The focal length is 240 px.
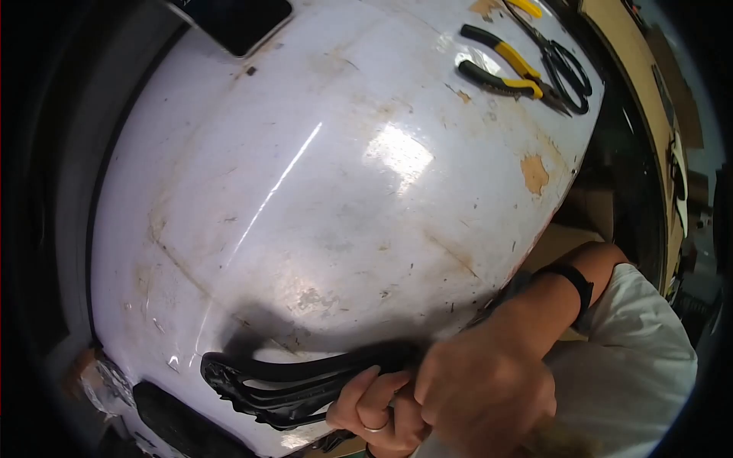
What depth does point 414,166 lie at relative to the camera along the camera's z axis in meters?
0.184

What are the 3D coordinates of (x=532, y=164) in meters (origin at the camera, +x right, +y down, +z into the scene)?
(0.161, -0.061, 0.194)

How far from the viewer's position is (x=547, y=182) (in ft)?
0.651

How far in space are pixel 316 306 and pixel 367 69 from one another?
0.688ft

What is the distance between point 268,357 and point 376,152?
22.7 cm

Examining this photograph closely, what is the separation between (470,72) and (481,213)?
5.08 inches

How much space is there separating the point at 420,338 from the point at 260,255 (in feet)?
0.557

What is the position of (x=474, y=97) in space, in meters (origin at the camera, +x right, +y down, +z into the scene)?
(0.091, -0.115, 0.178)

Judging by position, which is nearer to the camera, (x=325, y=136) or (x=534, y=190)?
(x=325, y=136)

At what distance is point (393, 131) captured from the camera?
0.178m

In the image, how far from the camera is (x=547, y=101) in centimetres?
17.9

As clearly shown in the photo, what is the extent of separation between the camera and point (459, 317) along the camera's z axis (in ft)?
0.694

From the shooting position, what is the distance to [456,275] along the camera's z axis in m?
0.204

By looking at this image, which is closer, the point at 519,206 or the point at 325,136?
the point at 325,136

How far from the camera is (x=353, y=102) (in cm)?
17.1

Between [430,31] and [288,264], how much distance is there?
252 millimetres

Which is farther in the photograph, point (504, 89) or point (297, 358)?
point (297, 358)

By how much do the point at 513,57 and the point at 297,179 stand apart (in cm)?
24.0

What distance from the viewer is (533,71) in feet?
0.534

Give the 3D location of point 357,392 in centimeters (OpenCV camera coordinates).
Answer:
(-1.3, 12.7, 14.4)

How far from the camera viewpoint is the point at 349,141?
0.176m
